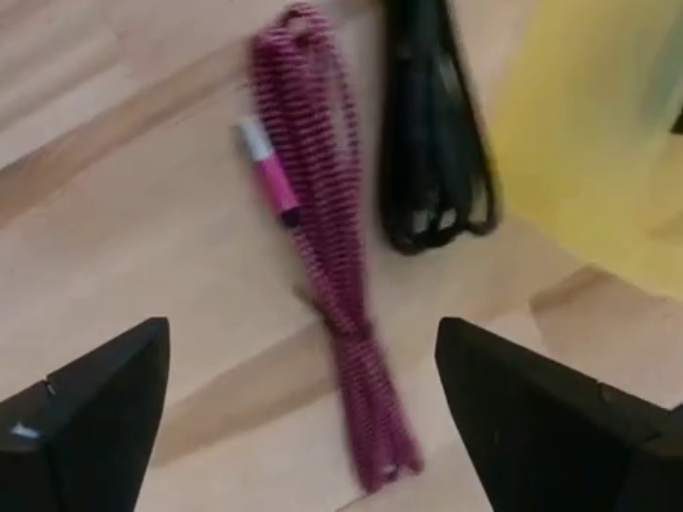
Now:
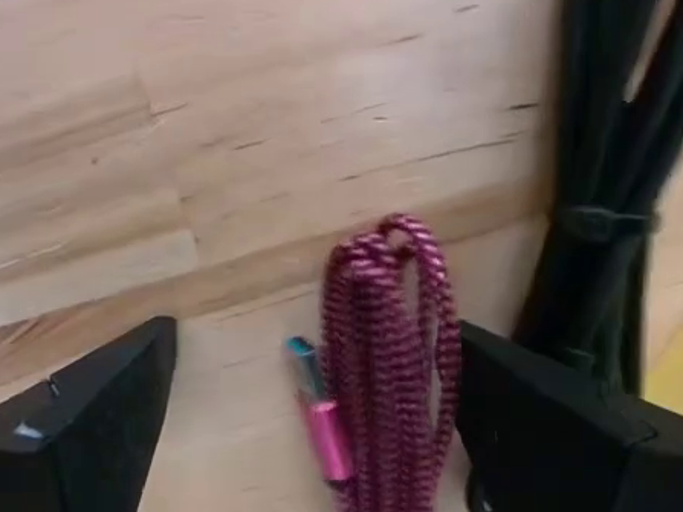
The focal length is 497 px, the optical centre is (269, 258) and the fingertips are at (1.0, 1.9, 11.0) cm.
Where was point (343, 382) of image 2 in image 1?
[275, 142]
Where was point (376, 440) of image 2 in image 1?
[310, 185]
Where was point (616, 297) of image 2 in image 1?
[431, 20]
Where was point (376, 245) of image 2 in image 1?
[283, 34]
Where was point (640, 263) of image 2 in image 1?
out of view
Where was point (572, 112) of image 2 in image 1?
out of view
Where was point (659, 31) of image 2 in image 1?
out of view
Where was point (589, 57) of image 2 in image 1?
out of view
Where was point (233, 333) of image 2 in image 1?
[186, 132]
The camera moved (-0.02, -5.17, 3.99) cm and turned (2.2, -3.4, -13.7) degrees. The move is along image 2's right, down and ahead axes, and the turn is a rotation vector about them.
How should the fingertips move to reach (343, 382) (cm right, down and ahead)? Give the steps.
Same point in image 1: (275, 142)
Lens distortion: small
Corrected for the turn = (275, 142) rotated by (-2.2, 3.4, 13.7) degrees = (329, 170)
Shift in y = 170 - 382 = -212 px
Pixels from centre = 170 - 258 = -88 px
Depth = (focal length * move down - pixels from centre * move ahead) / shift = (497 * (-5.17) - (-88) * 3.99) / (-212) = (-2569.49 - (-351.12)) / (-212) = -2218.37 / (-212) = 10.5 cm
Right of the camera = (x - centre x) * depth / focal length = (343 - 269) * 10.5 / 497 = 1.6 cm
Down from the camera = (y - centre y) * depth / focal length = (382 - 258) * 10.5 / 497 = 2.6 cm
Offset = (right, down, depth) - fingertips = (1.6, 2.6, 10.5) - (1.0, 1.9, 11.0) = (0.6, 0.7, -0.5) cm
If I closed now, would that point be between the fingertips? yes
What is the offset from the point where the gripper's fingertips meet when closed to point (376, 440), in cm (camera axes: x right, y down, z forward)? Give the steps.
Same point in image 1: (310, 185)
Lens distortion: small
Corrected for the turn = (310, 185) rotated by (-2.2, 3.4, 13.7) degrees = (353, 219)
Shift in y = 219 - 440 = -221 px
Pixels from centre = 219 - 258 = -39 px
Depth = (focal length * move down - pixels from centre * move ahead) / shift = (497 * (-5.17) - (-39) * 3.99) / (-221) = (-2569.49 - (-155.61)) / (-221) = -2413.88 / (-221) = 10.9 cm
Right of the camera = (x - centre x) * depth / focal length = (376 - 269) * 10.9 / 497 = 2.3 cm
Down from the camera = (y - centre y) * depth / focal length = (440 - 258) * 10.9 / 497 = 4.0 cm
Offset = (right, down, depth) - fingertips = (2.3, 4.0, 10.9) - (1.0, 1.9, 11.0) = (1.3, 2.1, -0.1) cm
If I closed now, would that point be between the fingertips? no
